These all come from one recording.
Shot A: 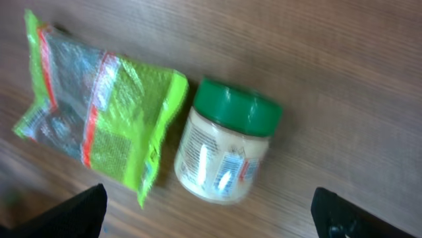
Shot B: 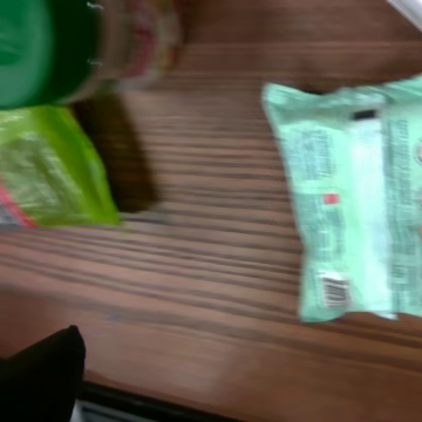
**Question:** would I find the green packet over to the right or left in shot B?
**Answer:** Right.

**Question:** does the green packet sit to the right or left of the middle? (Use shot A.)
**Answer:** Left.

